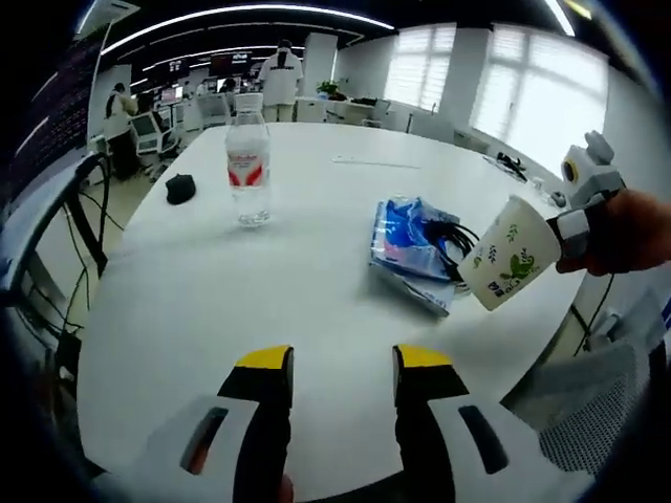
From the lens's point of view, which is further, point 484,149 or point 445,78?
point 445,78

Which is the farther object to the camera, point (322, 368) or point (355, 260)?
point (355, 260)

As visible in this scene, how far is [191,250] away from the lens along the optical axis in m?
0.239

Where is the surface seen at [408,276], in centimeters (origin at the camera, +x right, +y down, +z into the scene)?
(7.7, 3.0, 25.1)

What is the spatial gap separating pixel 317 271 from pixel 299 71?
9.308 feet

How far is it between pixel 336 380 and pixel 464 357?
0.136 meters

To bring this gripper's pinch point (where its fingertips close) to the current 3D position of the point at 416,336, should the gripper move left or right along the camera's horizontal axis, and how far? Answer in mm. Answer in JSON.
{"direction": "right", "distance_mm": 77}

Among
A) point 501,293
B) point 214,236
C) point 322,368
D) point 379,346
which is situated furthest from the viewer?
point 214,236

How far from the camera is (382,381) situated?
0.165 meters

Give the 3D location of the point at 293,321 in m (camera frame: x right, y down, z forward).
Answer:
(-0.047, 0.067, 0.198)

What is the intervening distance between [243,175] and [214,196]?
0.508ft

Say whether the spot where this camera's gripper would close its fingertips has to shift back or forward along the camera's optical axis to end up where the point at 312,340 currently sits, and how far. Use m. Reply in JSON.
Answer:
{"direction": "forward", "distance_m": 0.063}

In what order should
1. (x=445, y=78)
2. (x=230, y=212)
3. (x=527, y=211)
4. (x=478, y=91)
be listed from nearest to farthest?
1. (x=527, y=211)
2. (x=230, y=212)
3. (x=478, y=91)
4. (x=445, y=78)

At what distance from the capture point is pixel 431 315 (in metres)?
0.224

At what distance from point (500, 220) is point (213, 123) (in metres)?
2.887

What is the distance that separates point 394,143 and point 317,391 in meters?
0.947

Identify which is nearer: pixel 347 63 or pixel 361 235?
pixel 361 235

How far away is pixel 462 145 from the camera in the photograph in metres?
1.858

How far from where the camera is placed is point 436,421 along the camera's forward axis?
0.046 metres

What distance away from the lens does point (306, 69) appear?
4.251 m

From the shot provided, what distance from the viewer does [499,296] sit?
140mm

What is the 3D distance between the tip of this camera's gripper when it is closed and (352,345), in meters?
0.075

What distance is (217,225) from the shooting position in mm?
283

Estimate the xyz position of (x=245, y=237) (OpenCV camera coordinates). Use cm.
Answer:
(-12.8, -1.7, 27.4)

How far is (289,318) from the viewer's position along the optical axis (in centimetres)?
20.0

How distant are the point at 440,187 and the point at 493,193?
0.284m

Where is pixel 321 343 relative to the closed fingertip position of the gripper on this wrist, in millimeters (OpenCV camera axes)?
(-17, 33, 62)
